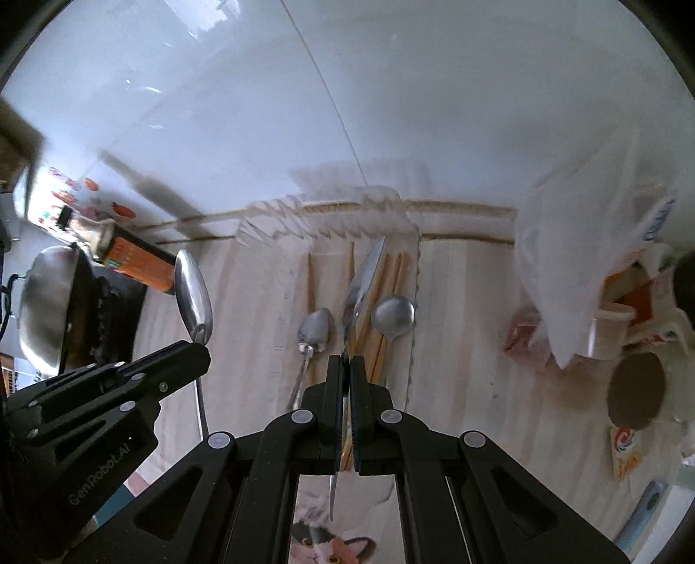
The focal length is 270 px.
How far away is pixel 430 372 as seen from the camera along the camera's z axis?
23.5 cm

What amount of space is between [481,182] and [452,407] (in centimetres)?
19.6

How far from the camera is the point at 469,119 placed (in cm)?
12.4

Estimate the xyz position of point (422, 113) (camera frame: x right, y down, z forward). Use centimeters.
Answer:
(4.5, -10.7, 12.9)

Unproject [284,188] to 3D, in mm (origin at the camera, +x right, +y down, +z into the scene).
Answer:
(-58, -97, 231)

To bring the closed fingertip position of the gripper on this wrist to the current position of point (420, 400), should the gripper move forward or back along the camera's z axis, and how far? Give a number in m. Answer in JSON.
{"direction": "forward", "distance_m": 0.101}

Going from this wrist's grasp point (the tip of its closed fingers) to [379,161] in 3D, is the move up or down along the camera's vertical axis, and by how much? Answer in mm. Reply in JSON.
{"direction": "up", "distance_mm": 134}

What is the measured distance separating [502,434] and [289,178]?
1.003 feet

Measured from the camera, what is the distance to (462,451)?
0.061m

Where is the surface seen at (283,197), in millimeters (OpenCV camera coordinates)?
(-62, -93, 244)

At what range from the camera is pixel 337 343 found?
0.876 feet

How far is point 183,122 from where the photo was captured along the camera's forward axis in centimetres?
14.6

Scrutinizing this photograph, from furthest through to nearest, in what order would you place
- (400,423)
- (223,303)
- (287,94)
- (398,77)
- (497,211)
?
(223,303), (497,211), (287,94), (398,77), (400,423)

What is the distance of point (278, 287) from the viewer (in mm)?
311

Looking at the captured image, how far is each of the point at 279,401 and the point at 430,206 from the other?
24.7 cm

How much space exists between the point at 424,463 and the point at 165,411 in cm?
41.2

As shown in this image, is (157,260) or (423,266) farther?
(157,260)

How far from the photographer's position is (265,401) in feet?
0.895

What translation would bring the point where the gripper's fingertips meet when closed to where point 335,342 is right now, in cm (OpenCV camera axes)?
(-1.3, 1.4, 13.9)

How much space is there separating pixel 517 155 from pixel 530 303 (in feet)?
0.492

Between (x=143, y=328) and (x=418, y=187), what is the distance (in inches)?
18.74

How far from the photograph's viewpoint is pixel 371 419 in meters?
0.077

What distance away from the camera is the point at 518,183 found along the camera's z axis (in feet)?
0.527

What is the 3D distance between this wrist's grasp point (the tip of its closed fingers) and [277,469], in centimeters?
7.6

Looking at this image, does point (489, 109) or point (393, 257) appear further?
point (393, 257)

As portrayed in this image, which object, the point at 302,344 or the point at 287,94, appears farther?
the point at 302,344

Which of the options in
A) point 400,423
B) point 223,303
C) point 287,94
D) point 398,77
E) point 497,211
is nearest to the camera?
point 400,423
